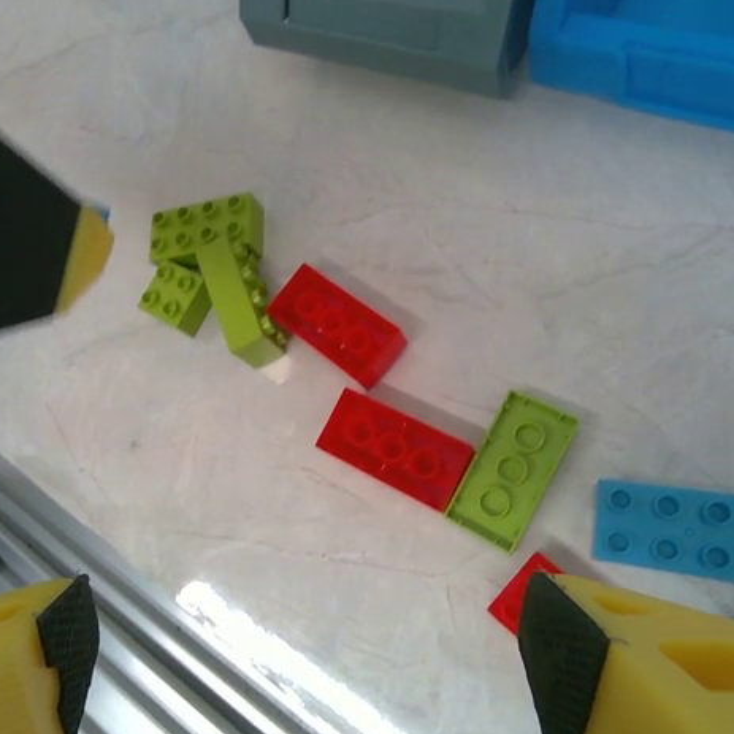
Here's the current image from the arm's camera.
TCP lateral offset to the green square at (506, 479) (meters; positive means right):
+0.09
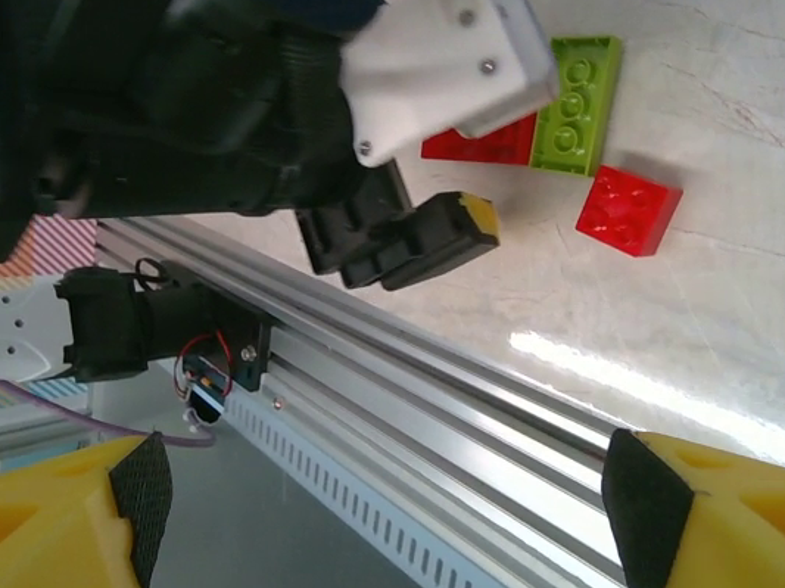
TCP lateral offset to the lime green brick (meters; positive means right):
+0.09
